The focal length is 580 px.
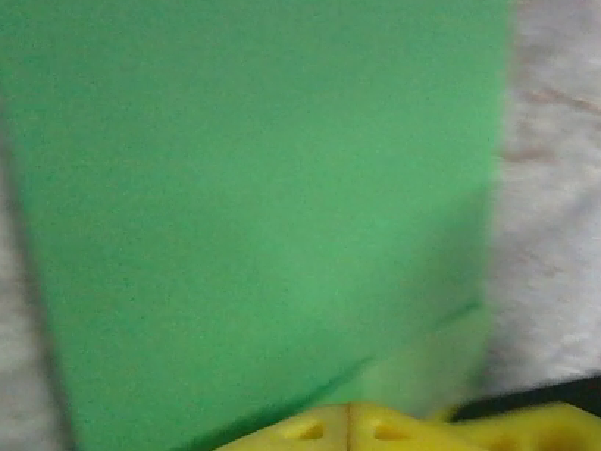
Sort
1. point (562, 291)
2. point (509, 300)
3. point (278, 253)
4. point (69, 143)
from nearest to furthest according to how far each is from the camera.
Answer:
point (69, 143)
point (278, 253)
point (509, 300)
point (562, 291)

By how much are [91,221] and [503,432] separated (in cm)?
8.9

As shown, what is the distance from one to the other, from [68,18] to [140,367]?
46mm

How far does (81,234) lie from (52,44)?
0.02 meters

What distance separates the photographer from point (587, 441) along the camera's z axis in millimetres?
105

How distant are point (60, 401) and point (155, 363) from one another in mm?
13

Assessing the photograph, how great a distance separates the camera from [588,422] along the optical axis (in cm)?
10.8

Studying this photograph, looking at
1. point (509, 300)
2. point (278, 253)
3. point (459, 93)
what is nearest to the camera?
point (278, 253)

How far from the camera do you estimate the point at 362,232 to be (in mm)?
108

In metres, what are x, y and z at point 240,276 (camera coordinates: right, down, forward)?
(-0.009, 0.008, 0.090)

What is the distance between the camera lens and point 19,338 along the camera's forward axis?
70mm

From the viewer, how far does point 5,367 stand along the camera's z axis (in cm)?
7.0

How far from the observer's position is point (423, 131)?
4.47 inches

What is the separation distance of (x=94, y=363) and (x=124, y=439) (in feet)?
0.04

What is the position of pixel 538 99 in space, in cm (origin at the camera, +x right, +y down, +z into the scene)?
(6.1, -3.2, 14.4)

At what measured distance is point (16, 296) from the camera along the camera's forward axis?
2.71 inches

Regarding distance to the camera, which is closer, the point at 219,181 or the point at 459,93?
the point at 219,181

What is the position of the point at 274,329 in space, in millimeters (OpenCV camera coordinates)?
(-4, 18, 98)

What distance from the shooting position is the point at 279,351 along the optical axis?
100 mm

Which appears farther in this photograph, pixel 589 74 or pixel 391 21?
pixel 589 74

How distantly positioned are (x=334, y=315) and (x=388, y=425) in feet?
0.10

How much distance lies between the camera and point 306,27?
0.288 ft

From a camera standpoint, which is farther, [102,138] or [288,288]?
[288,288]
